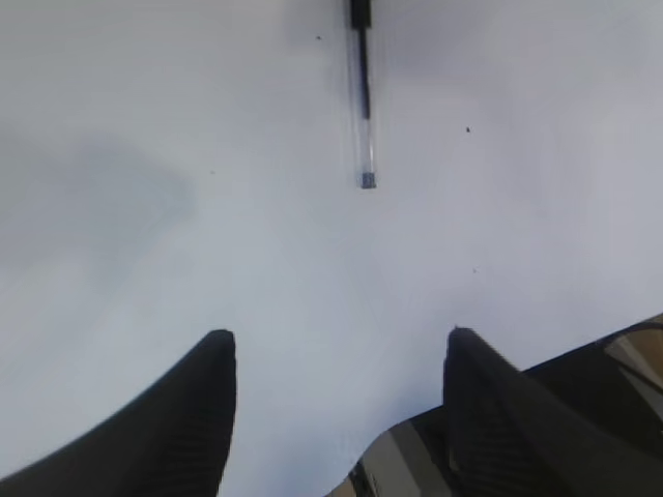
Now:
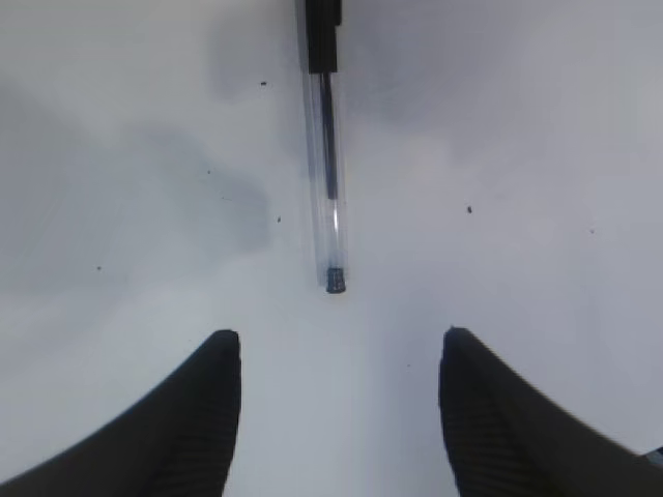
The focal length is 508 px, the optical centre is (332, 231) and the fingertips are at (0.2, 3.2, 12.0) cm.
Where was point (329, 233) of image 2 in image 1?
[364, 146]
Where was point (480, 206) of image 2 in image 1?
[477, 127]
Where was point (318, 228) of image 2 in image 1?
[356, 141]
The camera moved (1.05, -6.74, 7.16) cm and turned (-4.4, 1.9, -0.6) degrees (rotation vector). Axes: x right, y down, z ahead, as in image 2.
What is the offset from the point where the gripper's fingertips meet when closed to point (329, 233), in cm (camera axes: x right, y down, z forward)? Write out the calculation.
Match in image 1: (364, 146)
Lens distortion: small
With the camera's turn undone = (364, 146) rotated by (4.4, -1.9, 0.6) degrees = (349, 106)
Parallax in y = 106 - 233 = -127 px
Pixels from centre = 106 - 231 = -125 px
Depth = (focal length * move down - pixels from centre * move ahead) / parallax = (508 * (-6.74) - (-125) * 7.16) / (-127) = (-3423.92 - (-895)) / (-127) = -2528.92 / (-127) = 19.9 cm
Right of the camera = (x - centre x) * depth / focal length = (329 - 332) * 19.9 / 508 = -0.1 cm
Down from the camera = (y - centre y) * depth / focal length = (233 - 231) * 19.9 / 508 = 0.1 cm
From the fingertips = (right, down, depth) - fingertips = (-0.1, 0.1, 19.9) - (0.2, 3.2, 12.0) = (-0.3, -3.1, 7.9) cm
Would closing now pinch that exact spot? no
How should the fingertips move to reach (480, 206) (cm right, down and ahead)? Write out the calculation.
Match in image 1: (477, 127)
Lens distortion: small
With the camera's turn undone = (477, 127) rotated by (4.4, -1.9, 0.6) degrees = (463, 88)
Parallax in y = 88 - 206 = -118 px
Pixels from centre = 88 - 231 = -143 px
Depth = (focal length * move down - pixels from centre * move ahead) / parallax = (508 * (-6.74) - (-143) * 7.16) / (-118) = (-3423.92 - (-1023.88)) / (-118) = -2400.04 / (-118) = 20.3 cm
Right of the camera = (x - centre x) * depth / focal length = (480 - 332) * 20.3 / 508 = 5.9 cm
Down from the camera = (y - centre y) * depth / focal length = (206 - 231) * 20.3 / 508 = -1.0 cm
From the fingertips = (right, down, depth) - fingertips = (5.9, -1.0, 20.3) - (0.2, 3.2, 12.0) = (5.7, -4.2, 8.3) cm
Would closing now pinch that exact spot? no
